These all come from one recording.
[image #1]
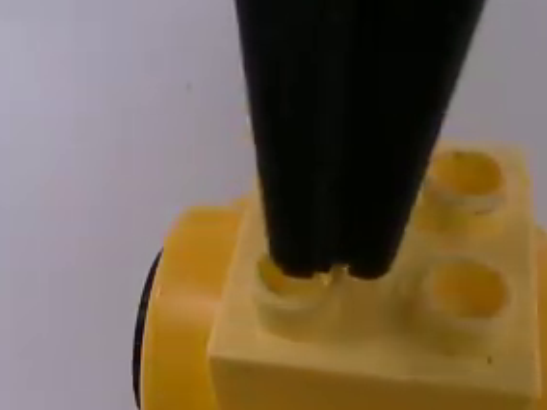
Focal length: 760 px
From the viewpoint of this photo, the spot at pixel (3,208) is 5.9 inches away.
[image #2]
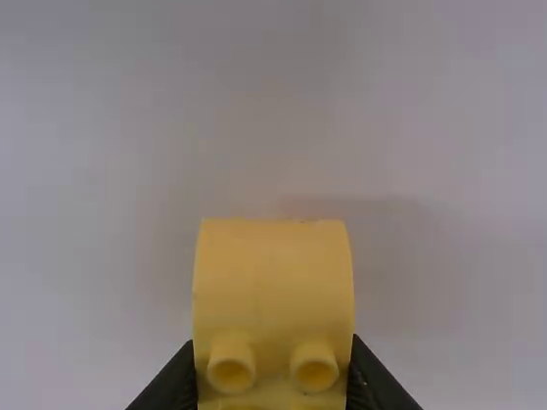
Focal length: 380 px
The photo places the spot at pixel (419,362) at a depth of 5.1 inches.
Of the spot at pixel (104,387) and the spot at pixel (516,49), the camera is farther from the spot at pixel (104,387).
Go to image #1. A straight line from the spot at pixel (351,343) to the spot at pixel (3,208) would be 3.9 inches long.
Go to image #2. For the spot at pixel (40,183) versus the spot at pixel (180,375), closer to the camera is the spot at pixel (180,375).
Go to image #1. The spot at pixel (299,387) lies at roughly 2.9 inches from the camera.
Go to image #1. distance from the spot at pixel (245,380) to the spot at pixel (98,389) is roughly 2.3 inches
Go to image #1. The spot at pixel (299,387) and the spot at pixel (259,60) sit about 1.4 inches from each other.
